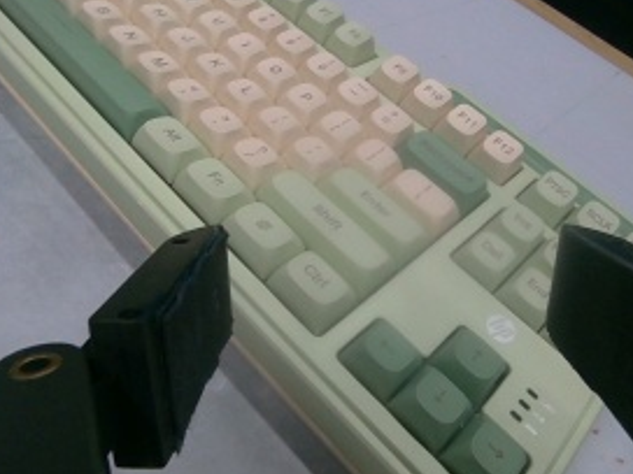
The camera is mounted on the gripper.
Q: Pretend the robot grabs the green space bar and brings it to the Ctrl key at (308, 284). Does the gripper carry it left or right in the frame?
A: right
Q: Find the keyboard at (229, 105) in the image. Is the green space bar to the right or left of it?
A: left
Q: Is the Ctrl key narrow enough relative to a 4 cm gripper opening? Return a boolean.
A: True
